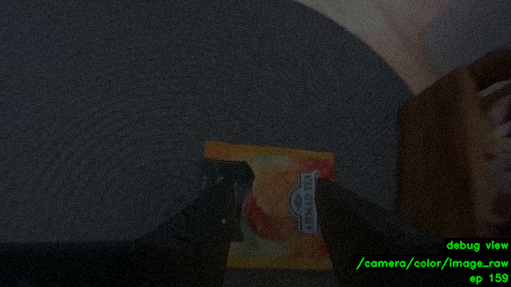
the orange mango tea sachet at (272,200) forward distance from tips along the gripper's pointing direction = 2.4cm.
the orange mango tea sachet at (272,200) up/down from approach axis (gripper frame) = 2.1cm down.
